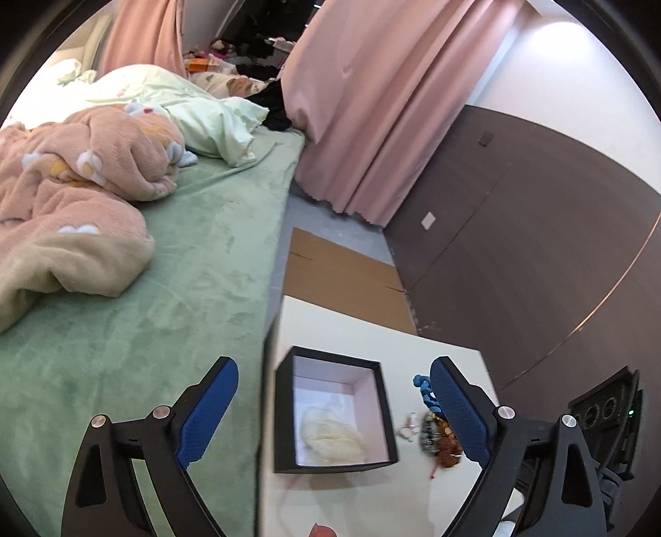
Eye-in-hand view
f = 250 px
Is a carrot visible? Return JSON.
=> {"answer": false}
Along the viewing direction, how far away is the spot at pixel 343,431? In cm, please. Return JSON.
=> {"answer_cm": 24}
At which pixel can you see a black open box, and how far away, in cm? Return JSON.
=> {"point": [285, 417], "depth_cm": 19}
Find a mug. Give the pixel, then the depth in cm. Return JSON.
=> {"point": null, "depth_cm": null}
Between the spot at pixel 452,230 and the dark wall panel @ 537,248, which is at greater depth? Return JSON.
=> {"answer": "spot at pixel 452,230"}
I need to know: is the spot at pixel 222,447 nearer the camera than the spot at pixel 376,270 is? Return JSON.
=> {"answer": true}
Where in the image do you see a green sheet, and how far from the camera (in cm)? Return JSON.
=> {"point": [165, 310], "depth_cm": 24}
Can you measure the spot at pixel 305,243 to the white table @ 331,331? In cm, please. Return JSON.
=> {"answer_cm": 100}
